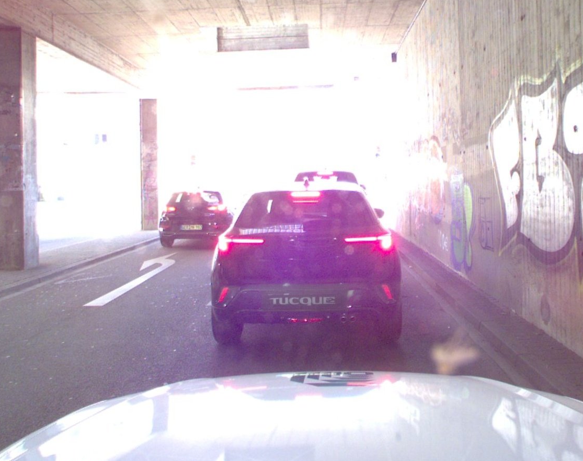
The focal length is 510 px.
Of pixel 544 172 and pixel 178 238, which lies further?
pixel 178 238

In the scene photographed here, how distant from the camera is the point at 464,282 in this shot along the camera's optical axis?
6.98 m

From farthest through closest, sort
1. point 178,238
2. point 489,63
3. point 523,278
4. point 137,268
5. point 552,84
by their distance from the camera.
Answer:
point 178,238 > point 137,268 > point 489,63 > point 523,278 > point 552,84

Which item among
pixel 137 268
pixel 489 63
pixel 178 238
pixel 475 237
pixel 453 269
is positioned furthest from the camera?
pixel 178 238

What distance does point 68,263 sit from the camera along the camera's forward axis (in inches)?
381

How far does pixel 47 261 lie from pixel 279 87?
33.5ft

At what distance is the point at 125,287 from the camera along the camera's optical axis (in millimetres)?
7807

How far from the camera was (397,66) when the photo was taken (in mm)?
13094

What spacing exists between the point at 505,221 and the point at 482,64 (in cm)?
204

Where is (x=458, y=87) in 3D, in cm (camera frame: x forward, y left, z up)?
(716, -249, 208)

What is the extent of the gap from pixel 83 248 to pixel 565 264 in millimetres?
10181

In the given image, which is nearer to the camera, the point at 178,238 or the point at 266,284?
the point at 266,284

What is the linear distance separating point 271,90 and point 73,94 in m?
6.92

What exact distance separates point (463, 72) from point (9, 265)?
7.93 metres

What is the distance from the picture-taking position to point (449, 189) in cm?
804

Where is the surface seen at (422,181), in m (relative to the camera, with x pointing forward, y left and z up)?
(10.19, -2.72, 1.01)

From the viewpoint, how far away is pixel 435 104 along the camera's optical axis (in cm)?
875

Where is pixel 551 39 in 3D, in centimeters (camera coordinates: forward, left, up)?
(418, -231, 166)

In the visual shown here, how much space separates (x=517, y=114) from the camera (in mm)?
5071

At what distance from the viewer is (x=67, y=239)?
1469cm

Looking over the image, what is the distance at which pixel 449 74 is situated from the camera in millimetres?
7712

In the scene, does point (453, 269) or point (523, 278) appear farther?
point (453, 269)

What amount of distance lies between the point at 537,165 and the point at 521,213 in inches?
25.2
